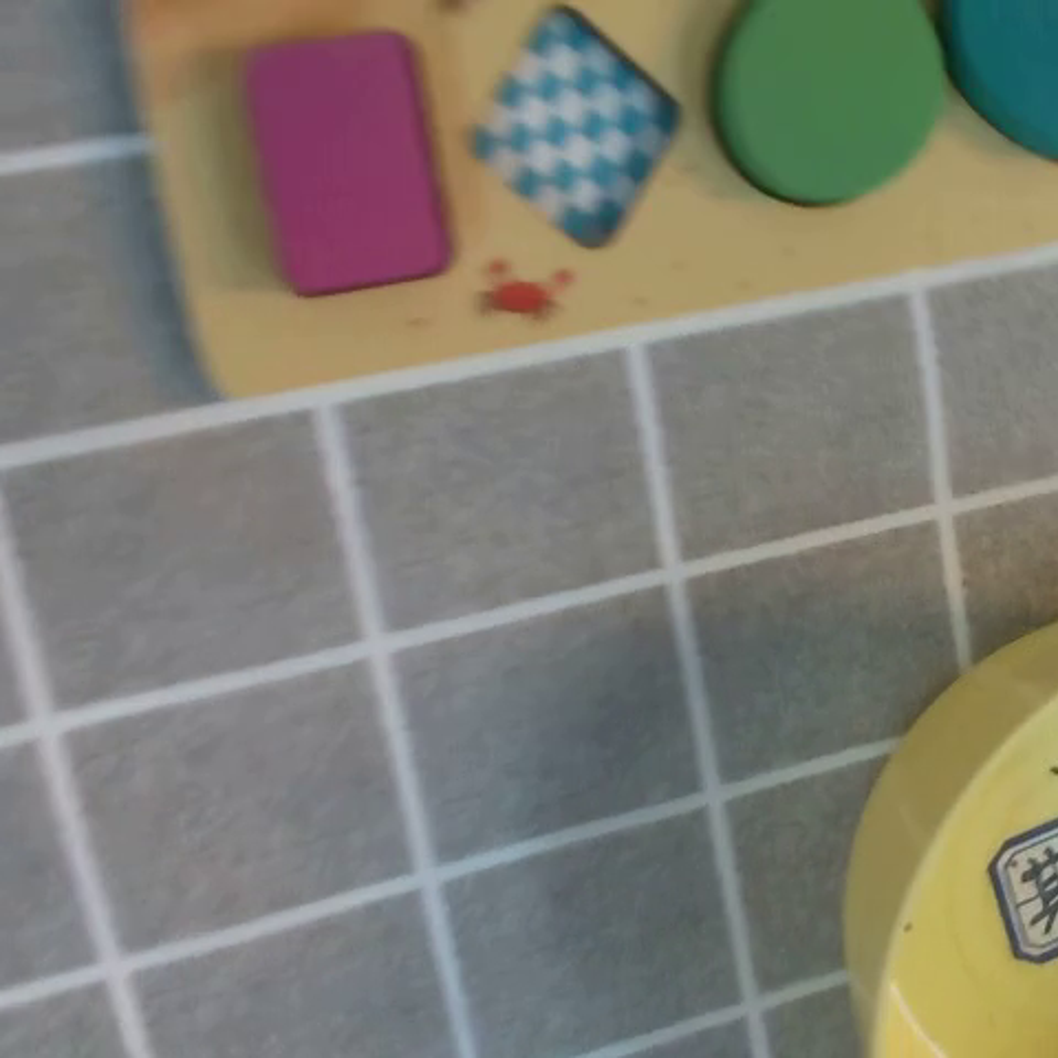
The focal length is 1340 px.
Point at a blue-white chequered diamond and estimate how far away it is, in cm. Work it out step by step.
Pixel: (576, 122)
Edges: (509, 70), (643, 184)
Span in pixels = √((643 - 509)² + (184 - 70)²) = 176 px
True span ≈ 2.5 cm
Depth = focal length · true span / span in pixels = 1340 · 2.5 / 176 = 19.0 cm
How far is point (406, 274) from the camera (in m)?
0.186
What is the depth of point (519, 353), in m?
0.202
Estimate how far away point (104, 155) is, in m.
0.187
